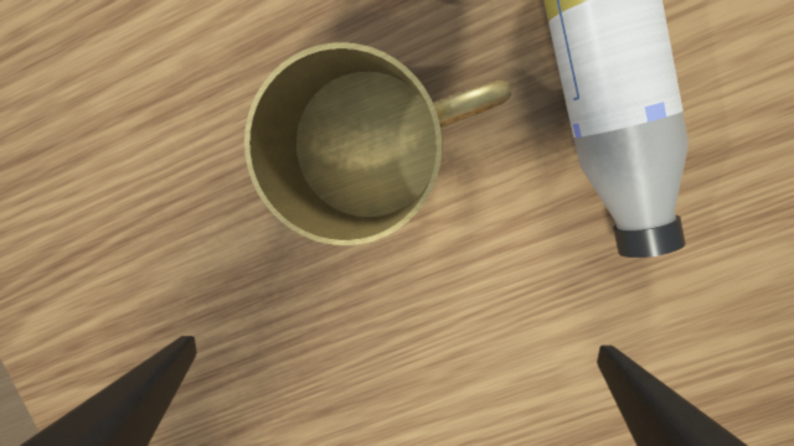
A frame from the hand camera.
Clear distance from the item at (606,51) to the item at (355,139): 0.028 m
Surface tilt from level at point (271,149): 90 deg
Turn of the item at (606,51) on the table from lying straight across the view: 75 deg
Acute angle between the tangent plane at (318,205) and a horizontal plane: 89 deg
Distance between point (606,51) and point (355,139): 0.128 m
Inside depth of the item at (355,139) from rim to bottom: 0.064 m
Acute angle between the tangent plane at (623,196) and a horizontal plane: 45 deg
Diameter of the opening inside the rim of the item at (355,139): 0.078 m
